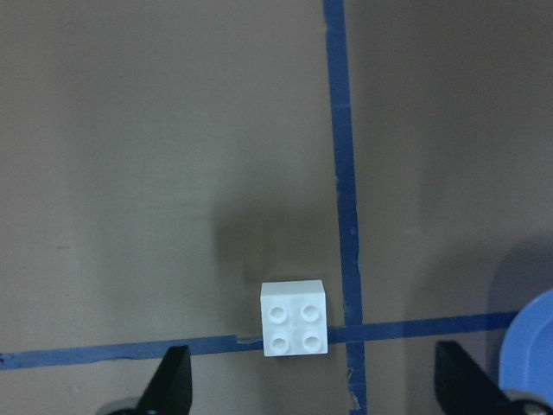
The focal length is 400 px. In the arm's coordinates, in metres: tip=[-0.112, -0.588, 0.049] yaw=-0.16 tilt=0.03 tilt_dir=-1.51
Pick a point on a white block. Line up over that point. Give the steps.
White block: pixel (292, 304)
Going straight down, the gripper lands at: (304, 316)
Offset right in the picture: about -0.006 m
Offset up in the picture: about 0.004 m
Picture right, in the arm's axes = (cos(yaw), sin(yaw)) = (cos(-0.16), sin(-0.16)) = (0.987, -0.159)
Picture up, in the arm's axes = (-sin(yaw), cos(yaw)) = (0.159, 0.987)
Move = offset right * picture right + offset up * picture up = -0.006 * (0.987, -0.159) + 0.004 * (0.159, 0.987) = (-0.005, 0.005) m
Goal = tip + move = (-0.112, -0.588) + (-0.005, 0.005) = (-0.117, -0.583) m
Length of the move = sqrt((-0.005)^2 + 0.005^2) = 0.007 m
Lined up before the move (within 0.02 m)? 0.007 < 0.02, so yes
